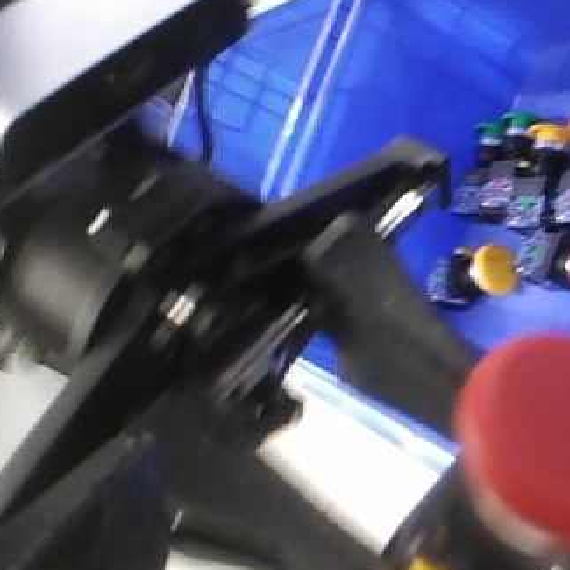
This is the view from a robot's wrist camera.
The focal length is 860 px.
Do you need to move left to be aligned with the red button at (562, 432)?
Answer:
No.
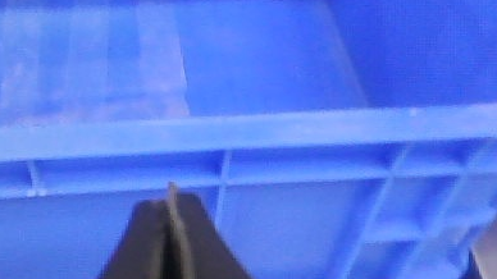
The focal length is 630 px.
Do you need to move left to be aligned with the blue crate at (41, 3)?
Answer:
Yes.
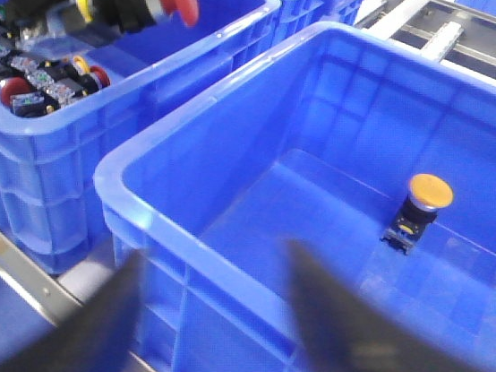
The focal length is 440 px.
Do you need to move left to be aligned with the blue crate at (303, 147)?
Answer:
No.
